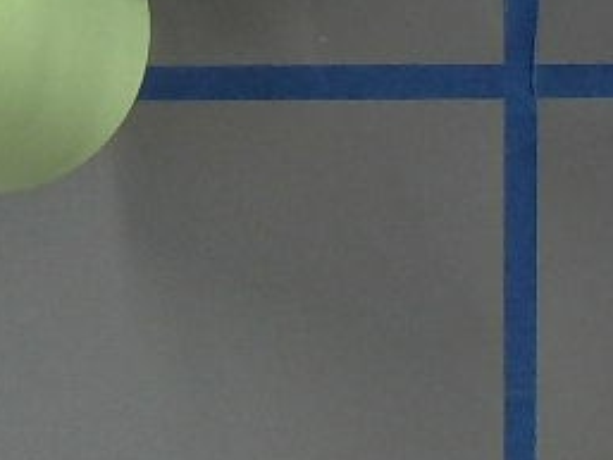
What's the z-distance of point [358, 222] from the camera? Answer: 0.328 meters
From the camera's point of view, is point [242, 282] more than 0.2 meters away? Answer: yes
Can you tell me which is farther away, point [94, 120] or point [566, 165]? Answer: point [566, 165]
